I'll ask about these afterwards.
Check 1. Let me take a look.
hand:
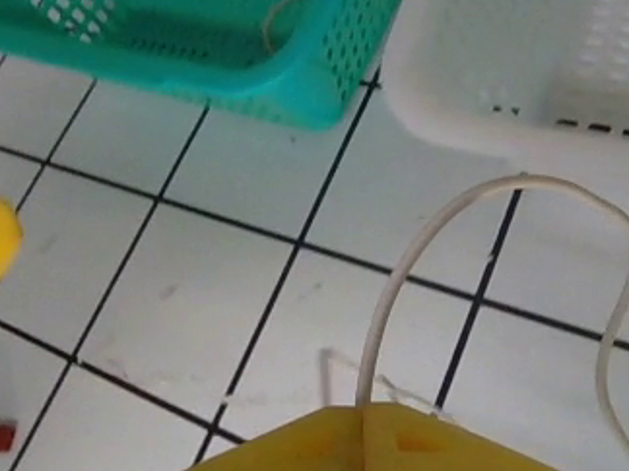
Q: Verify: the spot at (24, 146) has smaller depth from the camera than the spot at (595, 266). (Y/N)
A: N
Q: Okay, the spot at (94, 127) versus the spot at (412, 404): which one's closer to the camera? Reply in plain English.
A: The spot at (412, 404) is closer to the camera.
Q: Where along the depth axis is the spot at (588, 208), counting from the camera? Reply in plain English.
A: Roughly 13.8 in.
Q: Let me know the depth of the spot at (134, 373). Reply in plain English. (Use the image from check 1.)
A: 16.1 in.
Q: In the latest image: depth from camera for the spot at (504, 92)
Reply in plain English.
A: About 13.7 in.
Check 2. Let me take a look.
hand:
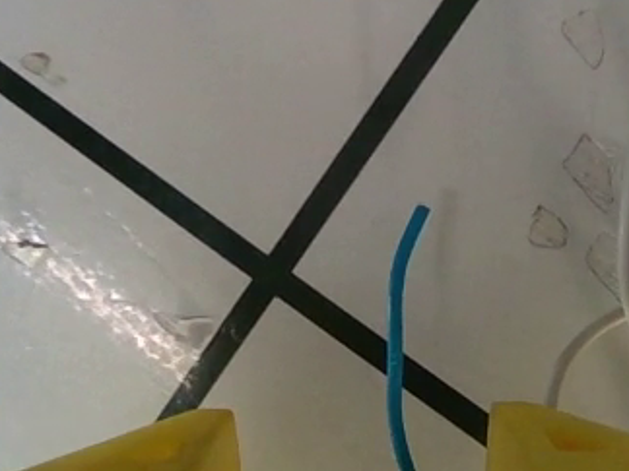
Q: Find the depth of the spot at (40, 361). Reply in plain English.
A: Roughly 4.5 in.
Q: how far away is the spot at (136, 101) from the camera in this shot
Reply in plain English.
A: It's 4.2 in away.
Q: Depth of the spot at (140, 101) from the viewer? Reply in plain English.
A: Estimated at 4.2 in.
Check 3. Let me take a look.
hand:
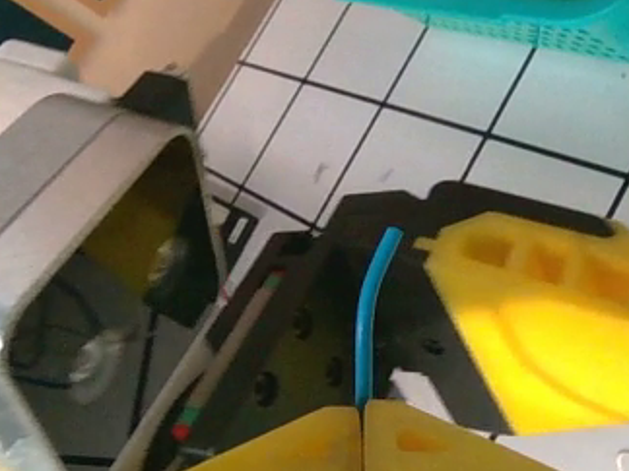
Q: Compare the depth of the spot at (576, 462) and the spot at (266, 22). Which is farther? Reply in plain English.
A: That's the spot at (266, 22).
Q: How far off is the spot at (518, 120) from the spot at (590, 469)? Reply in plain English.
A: Close to 7.9 in.
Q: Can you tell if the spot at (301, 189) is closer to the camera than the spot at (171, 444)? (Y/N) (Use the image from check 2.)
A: N
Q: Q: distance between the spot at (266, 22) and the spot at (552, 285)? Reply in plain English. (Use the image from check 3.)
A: ~23.1 in
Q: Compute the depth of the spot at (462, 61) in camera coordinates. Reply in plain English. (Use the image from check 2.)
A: Roughly 3.9 in.
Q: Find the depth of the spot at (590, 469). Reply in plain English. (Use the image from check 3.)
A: Close to 13.8 in.
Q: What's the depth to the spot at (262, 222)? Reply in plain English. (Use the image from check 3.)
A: Roughly 22.8 in.
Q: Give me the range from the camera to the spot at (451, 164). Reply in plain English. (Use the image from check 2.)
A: Depth: 4.0 in.
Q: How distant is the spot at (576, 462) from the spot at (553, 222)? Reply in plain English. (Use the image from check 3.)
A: About 9.3 in, straight-line.
